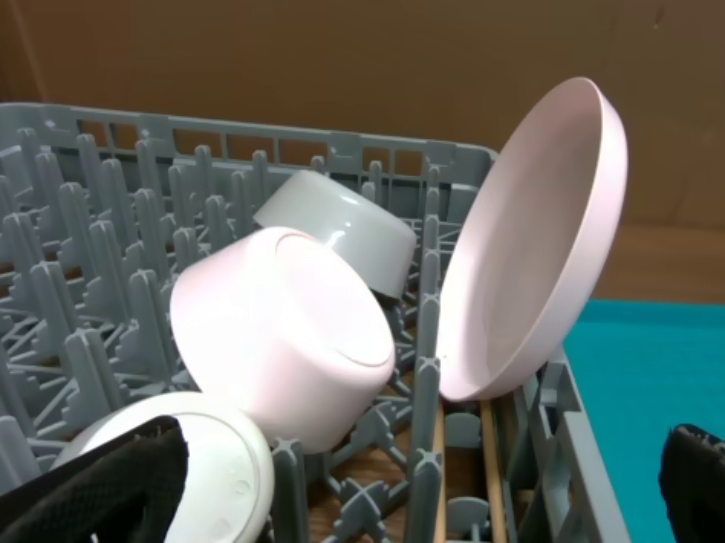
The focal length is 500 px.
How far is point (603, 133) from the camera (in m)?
0.203
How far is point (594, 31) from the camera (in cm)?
51.6
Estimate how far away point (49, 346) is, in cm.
31.7
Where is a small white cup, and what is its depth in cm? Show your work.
Location: (314, 207)
Opposite edges: (277, 191), (409, 266)
Size in pixels = √((409 - 277)² + (266 - 191)²) = 152 px
Physical size ≈ 9.9 cm
Depth = focal length · physical size / size in pixels = 500 · 9.9 / 152 = 32.6 cm
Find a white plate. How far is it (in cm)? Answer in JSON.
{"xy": [542, 221], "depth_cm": 30.3}
